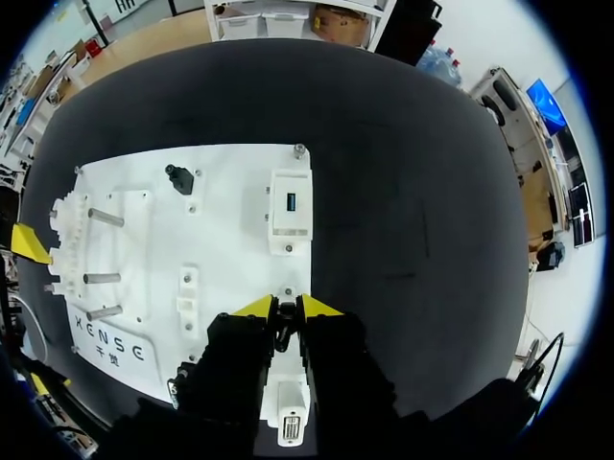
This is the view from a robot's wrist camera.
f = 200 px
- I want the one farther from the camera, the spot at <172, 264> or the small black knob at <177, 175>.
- the spot at <172, 264>
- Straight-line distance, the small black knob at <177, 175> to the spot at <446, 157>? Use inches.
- approx. 10.5in
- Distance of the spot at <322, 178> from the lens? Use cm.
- approx. 16.6cm
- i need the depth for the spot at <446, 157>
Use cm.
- approx. 18.1cm
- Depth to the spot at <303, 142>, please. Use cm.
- approx. 17.0cm
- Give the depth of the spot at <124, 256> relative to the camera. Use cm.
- approx. 12.9cm
